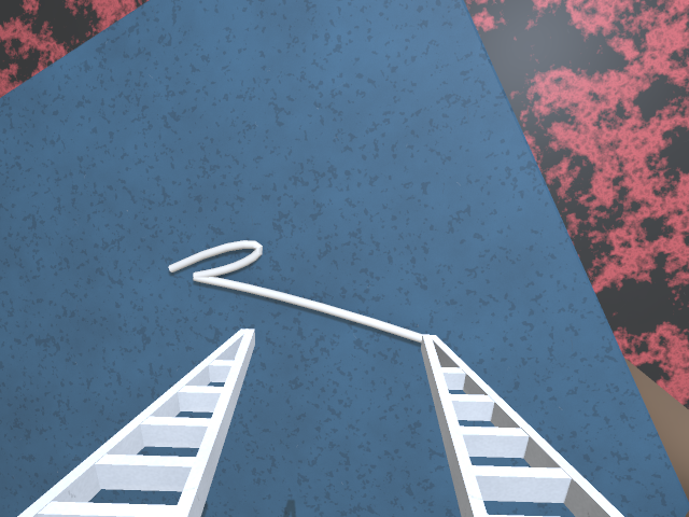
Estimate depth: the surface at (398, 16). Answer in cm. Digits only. 34
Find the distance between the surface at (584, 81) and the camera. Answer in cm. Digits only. 108
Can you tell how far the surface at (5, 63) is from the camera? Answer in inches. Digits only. 53
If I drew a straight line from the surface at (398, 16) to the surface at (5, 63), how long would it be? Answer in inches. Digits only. 58
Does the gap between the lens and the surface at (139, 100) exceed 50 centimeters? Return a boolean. false
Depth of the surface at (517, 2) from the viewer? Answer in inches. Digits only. 43
